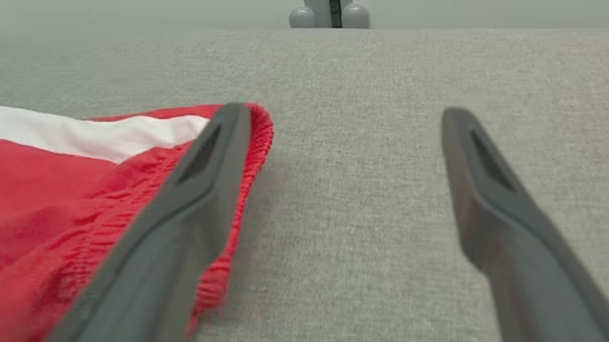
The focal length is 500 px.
1. Pixel (148,293) and pixel (400,306): which one is nearer to the camera?
pixel (148,293)
2. closer one? pixel (495,236) / pixel (347,154)
pixel (495,236)
3. Assess if pixel (472,53) is at a larger distance from the camera than pixel (563,280). True or false?
true
4. From this vantage point, how far off is pixel (584,242)?
0.210m
